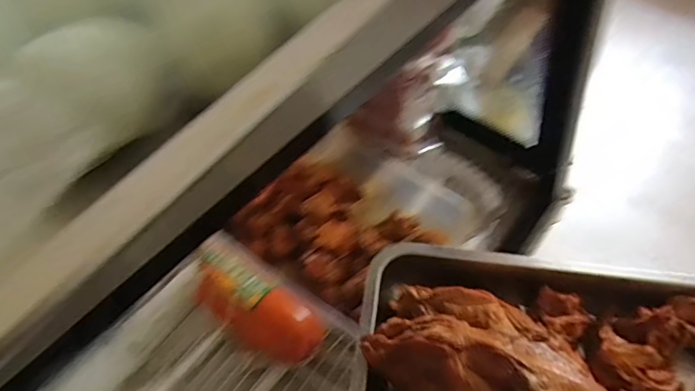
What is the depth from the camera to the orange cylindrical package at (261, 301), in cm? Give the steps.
Edges: (198, 253), (321, 344)
Real span parallel to the image plane: about 18.6 cm
Apparent span = sqrt((321 - 198)^2 + (344 - 253)^2) = 153 px
Focal length: about 510 px
Distance from the camera = focal length * real span / apparent span = 510 * 18.6 / 153 = 62.0 cm
